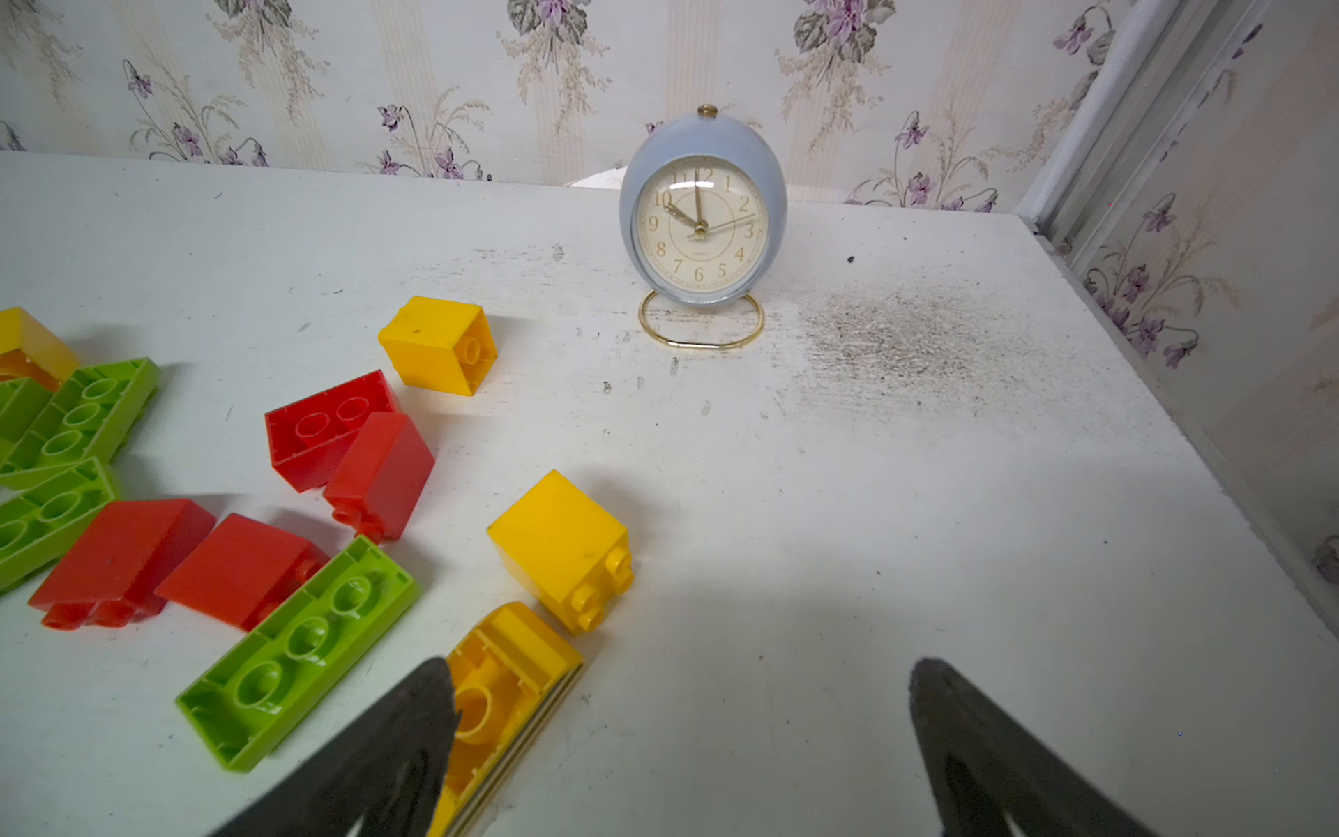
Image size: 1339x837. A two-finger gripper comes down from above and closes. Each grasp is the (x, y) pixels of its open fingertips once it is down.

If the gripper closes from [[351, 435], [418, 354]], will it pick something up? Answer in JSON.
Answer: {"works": false, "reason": "finger_hits_object"}

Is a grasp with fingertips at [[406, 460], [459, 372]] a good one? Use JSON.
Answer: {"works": false, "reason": "finger_hits_object"}

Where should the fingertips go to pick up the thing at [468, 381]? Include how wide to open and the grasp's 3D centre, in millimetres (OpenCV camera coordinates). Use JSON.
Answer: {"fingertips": [[375, 363], [504, 380]], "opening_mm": 72, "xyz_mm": [-124, -21, 244]}

